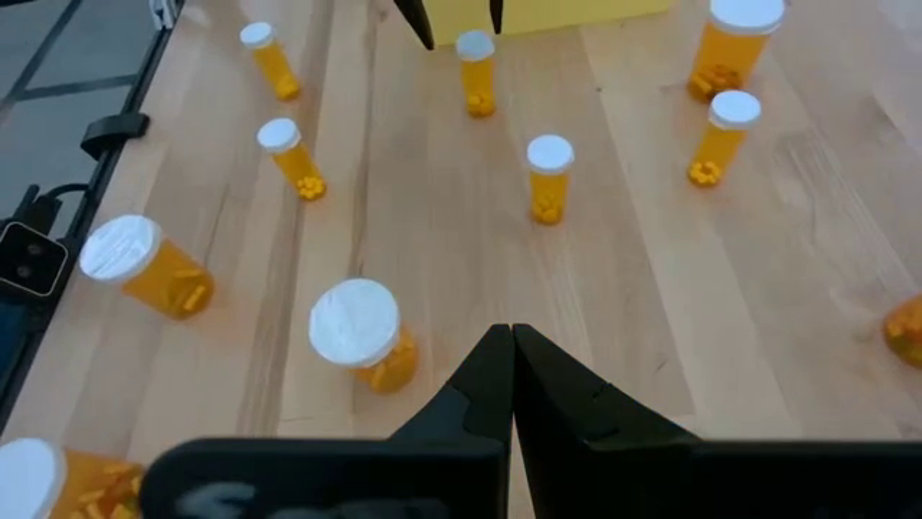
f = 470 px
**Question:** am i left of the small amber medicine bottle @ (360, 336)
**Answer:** nope

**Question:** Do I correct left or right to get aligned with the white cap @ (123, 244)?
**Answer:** left

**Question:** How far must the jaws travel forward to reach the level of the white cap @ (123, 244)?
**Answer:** 16.1 cm

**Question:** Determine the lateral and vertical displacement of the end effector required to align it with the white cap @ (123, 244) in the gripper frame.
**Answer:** left by 21.1 cm; down by 3.1 cm

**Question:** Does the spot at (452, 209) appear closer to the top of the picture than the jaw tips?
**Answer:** yep

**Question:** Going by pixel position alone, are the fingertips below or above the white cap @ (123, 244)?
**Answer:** below

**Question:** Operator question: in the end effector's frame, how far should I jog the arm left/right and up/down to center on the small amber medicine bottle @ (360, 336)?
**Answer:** left by 6.0 cm; down by 5.6 cm

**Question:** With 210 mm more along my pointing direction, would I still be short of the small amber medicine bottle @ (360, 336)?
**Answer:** nope

